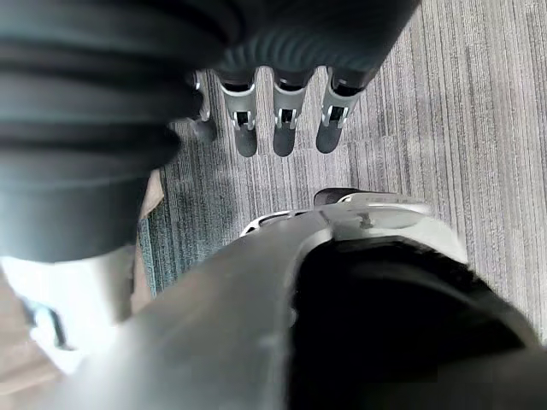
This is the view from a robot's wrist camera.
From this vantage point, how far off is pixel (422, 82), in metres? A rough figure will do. 0.56 metres
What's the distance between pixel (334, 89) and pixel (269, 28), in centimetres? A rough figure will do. 7 centimetres
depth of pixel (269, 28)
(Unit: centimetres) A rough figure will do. 6 centimetres
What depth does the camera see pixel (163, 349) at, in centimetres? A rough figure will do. 7 centimetres
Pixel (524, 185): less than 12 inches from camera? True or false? False
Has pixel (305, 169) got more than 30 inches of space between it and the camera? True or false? False
